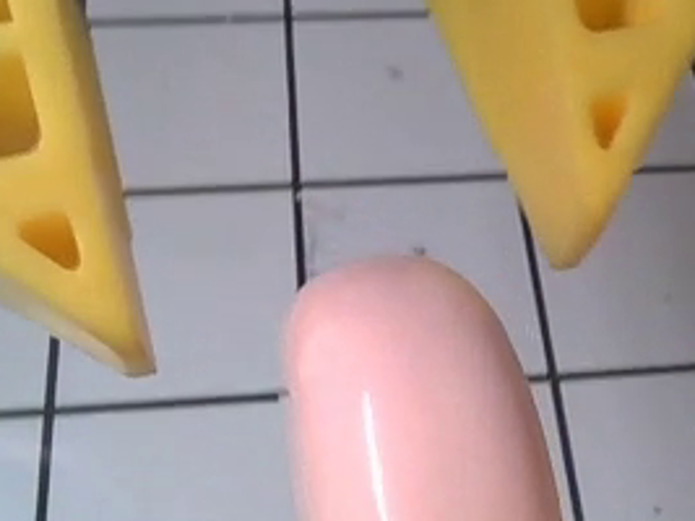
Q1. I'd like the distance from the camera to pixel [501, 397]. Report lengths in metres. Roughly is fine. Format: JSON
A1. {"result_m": 0.08}

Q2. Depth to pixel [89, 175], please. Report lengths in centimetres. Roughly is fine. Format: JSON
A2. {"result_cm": 10}

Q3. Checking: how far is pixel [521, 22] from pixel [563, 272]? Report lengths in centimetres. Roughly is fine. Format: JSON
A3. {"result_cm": 33}

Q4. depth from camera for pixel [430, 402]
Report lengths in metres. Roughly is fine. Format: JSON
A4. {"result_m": 0.08}

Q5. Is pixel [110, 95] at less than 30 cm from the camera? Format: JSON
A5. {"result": false}

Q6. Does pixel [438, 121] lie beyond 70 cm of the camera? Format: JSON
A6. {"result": false}

